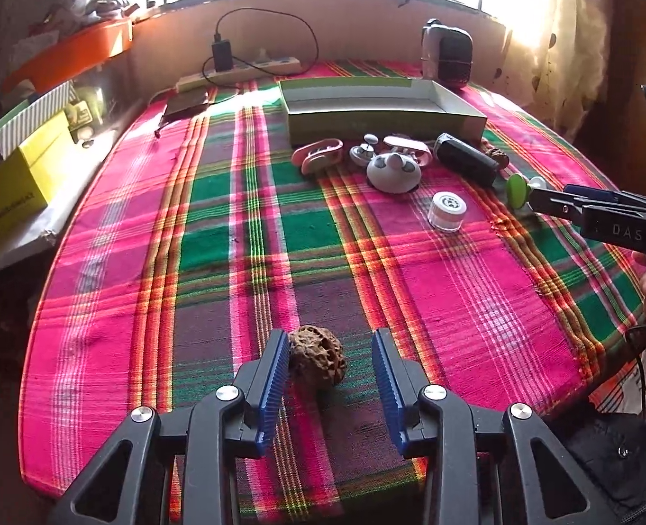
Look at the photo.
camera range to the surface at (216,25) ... 460 mm.
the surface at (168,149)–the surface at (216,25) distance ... 426 mm.
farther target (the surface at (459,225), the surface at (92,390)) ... The surface at (459,225).
